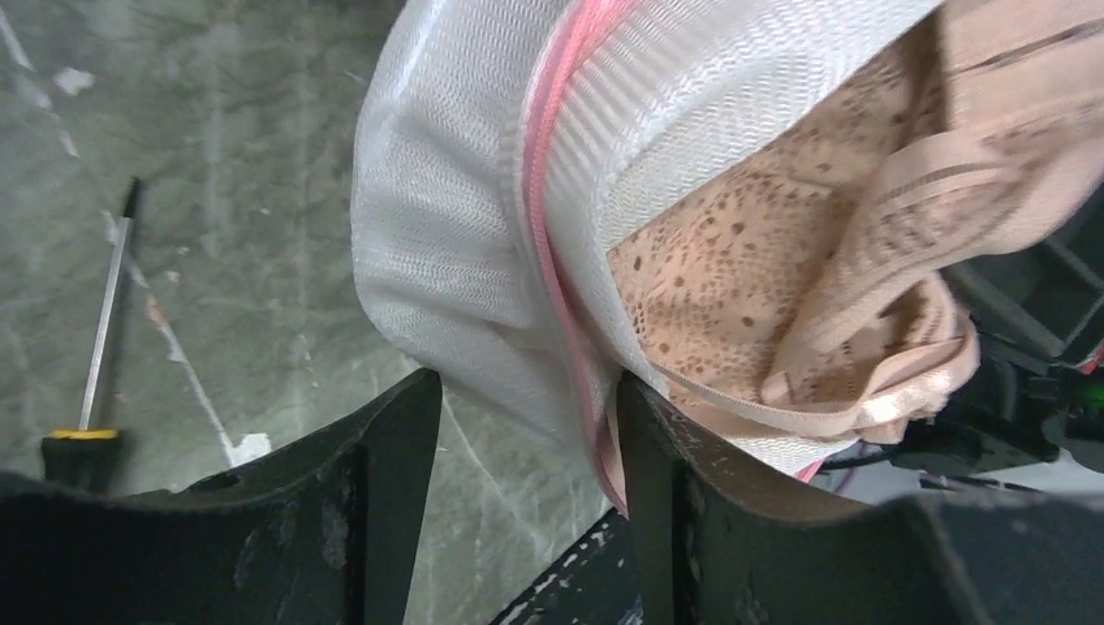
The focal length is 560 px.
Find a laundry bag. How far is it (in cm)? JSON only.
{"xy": [676, 182], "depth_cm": 10.2}
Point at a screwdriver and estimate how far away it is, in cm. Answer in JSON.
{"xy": [82, 449], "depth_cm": 15.1}
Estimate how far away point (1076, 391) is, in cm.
26.9
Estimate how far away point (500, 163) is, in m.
0.099
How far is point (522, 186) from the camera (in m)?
0.098
